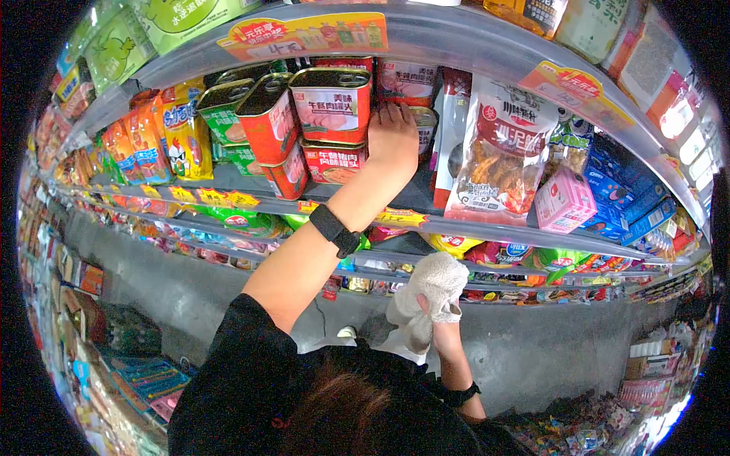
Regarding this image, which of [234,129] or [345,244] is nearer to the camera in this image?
[345,244]

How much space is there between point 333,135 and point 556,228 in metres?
0.412

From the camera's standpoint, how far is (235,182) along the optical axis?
1.286 feet

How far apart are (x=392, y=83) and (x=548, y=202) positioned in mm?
330

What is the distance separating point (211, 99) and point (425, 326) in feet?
1.547

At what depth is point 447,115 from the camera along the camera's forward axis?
306mm

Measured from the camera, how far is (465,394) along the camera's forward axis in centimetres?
29.5

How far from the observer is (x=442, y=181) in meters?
0.353

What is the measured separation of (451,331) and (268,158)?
1.170ft

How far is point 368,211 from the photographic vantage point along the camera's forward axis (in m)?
0.251

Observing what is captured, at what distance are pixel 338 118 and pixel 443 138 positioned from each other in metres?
0.161

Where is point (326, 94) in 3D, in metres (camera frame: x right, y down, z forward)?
(-0.053, -0.150, 0.233)

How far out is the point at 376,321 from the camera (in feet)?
3.982

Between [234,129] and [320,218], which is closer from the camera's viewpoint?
[320,218]

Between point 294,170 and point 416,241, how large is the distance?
36.8 centimetres

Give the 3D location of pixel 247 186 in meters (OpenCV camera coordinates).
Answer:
(-0.231, -0.074, 0.385)

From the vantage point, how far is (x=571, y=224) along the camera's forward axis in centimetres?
31.0

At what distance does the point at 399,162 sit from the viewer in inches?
10.35

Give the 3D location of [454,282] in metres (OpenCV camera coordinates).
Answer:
(0.117, 0.081, 0.314)

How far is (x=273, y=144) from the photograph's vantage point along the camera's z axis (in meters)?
0.258
